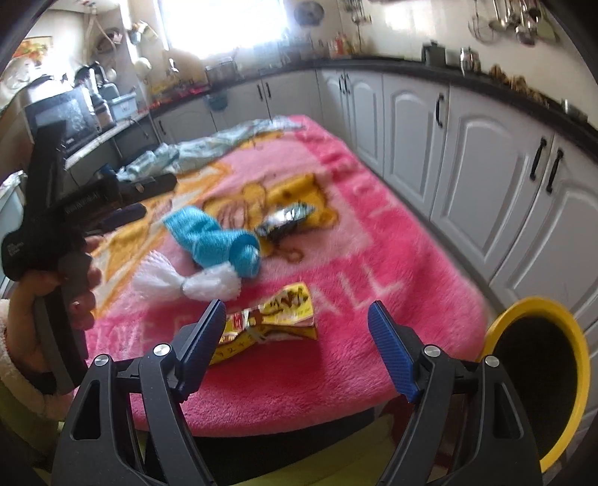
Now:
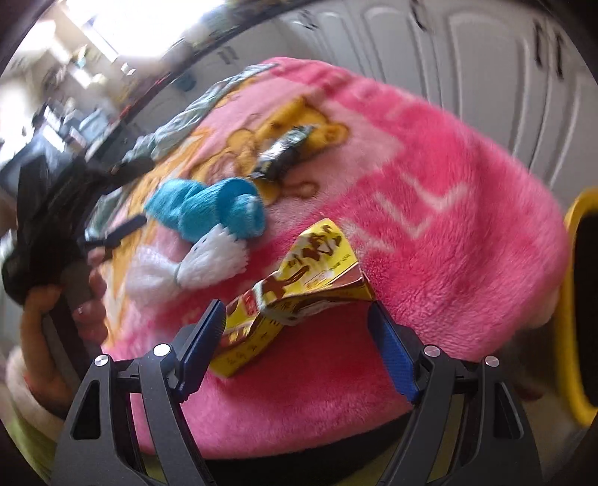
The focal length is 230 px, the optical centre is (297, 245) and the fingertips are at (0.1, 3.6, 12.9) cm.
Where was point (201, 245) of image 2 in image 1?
[212, 272]
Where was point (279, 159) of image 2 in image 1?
[281, 228]
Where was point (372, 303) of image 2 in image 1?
[316, 342]
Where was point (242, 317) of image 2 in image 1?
[230, 328]
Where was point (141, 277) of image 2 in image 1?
[149, 277]
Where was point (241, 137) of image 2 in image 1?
[255, 190]
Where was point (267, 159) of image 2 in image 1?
[272, 223]
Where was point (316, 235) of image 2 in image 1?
[293, 292]
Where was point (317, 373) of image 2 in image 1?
[269, 378]
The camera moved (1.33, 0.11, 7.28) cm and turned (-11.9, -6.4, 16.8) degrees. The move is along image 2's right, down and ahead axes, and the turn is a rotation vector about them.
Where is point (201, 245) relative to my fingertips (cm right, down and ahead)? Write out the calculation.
In image 1: (212, 272)
Lens distortion: small
With the camera's turn undone = (212, 272) rotated by (11.9, 6.4, -16.8) degrees = (245, 243)
Disparity in x = 245 - 201 = 44 px
Pixels from centre = 245 - 297 = -52 px
Depth = (focal length · move right - pixels from centre · move ahead) / disparity = (230 · 1.33 - (-52) · 7.28) / 44 = (305.9 - (-378.56)) / 44 = 684.46 / 44 = 15.6 cm
Right of the camera ≈ -6.9 cm
Down from the camera ≈ 0.0 cm
From the fingertips = (right, down, depth) - fingertips = (-6.9, 0.0, 15.6) - (0.1, 3.6, 12.9) = (-7.0, -3.6, 2.7) cm
Would the fingertips close on that exact spot? no
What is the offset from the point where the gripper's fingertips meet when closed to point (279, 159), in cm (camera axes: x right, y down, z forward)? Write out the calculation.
In image 1: (281, 228)
Lens distortion: too large to triangulate
Depth by eye ≈ 19.7 cm
Right of the camera ≈ -1.6 cm
Down from the camera ≈ -7.7 cm
From the fingertips = (right, down, depth) - fingertips = (-1.6, -7.7, 19.7) - (0.1, 3.6, 12.9) = (-1.7, -11.3, 6.8) cm
Would the fingertips close on that exact spot? no
